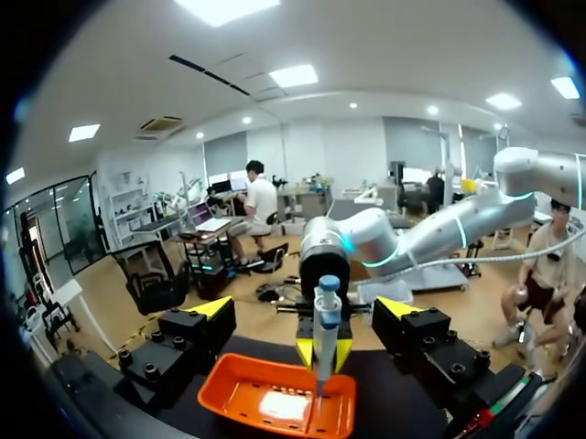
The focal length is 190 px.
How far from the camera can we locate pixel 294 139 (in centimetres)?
453.0

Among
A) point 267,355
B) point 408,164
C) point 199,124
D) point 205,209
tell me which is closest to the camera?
point 267,355

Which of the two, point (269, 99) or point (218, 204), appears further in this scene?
point (218, 204)

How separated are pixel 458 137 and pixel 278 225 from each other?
17.594ft

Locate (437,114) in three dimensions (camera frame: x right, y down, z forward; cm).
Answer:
(319.7, -270.5, 318.4)

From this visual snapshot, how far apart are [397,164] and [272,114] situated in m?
3.19

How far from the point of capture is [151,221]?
11.946 ft

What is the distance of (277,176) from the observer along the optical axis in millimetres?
5083

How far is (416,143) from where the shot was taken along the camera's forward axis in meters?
4.07

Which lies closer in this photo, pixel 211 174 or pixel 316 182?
pixel 316 182

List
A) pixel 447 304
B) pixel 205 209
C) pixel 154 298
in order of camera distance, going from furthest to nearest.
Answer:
pixel 205 209, pixel 447 304, pixel 154 298

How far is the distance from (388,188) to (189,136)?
517.3 cm

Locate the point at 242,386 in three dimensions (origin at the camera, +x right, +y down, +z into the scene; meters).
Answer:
(-0.146, 0.384, 0.340)

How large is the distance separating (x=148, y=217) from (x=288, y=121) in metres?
4.25

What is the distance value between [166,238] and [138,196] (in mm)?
1290

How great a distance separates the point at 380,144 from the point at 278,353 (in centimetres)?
498.9

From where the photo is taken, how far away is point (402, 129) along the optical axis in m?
4.04

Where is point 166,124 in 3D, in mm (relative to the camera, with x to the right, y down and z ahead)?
(-2722, -2082, 2766)

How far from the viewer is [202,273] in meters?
1.70

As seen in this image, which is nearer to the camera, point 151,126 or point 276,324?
point 276,324

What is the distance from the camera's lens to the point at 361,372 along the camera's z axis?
36.3cm

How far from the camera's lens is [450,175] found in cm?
140.6

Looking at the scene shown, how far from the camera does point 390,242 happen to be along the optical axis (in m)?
0.38
